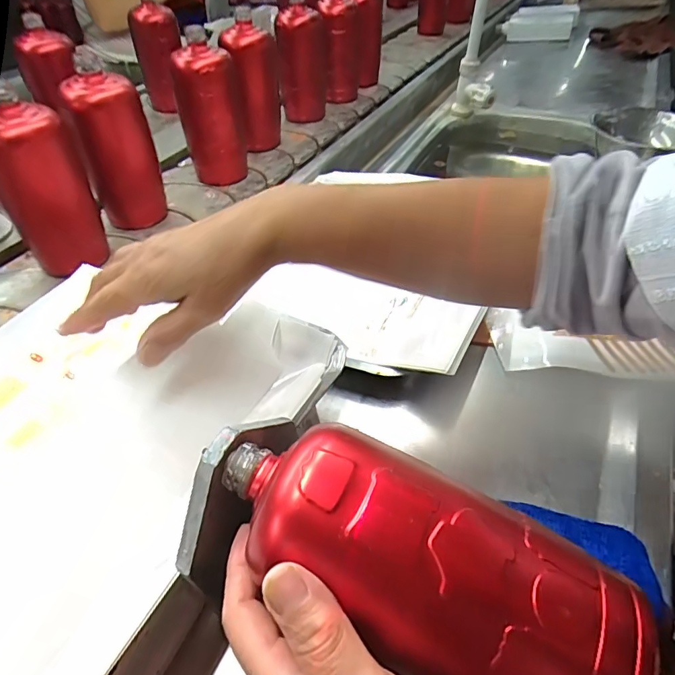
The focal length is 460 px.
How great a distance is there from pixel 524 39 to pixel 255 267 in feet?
5.295

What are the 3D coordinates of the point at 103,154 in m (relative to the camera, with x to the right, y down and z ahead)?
(-0.275, -0.215, 0.546)

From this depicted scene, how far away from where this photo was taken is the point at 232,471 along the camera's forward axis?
9.12 inches

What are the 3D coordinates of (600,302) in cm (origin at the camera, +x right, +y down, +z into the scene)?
(15.2, -2.0, 26.5)

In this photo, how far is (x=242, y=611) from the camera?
20.4cm

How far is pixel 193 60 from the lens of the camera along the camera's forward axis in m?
0.601

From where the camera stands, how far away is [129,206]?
1.943 ft

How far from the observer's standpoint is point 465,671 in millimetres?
179

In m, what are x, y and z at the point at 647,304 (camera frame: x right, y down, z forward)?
(0.166, -0.018, 0.245)

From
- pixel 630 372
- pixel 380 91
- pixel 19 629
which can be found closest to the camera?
pixel 19 629

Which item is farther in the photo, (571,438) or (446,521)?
(571,438)

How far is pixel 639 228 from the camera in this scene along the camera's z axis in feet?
0.775

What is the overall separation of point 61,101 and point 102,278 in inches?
12.63

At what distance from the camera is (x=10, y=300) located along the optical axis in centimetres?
50.6

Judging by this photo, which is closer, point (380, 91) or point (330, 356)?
point (330, 356)

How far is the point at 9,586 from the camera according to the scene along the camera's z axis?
255mm

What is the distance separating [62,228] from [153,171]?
13.4cm

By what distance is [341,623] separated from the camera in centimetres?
17.3

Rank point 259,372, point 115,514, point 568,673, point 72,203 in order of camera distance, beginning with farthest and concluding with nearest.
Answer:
point 72,203, point 259,372, point 115,514, point 568,673

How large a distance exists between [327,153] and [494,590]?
665 mm

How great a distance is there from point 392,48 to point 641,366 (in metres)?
1.310

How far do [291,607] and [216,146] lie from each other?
2.034 ft

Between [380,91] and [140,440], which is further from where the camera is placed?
[380,91]
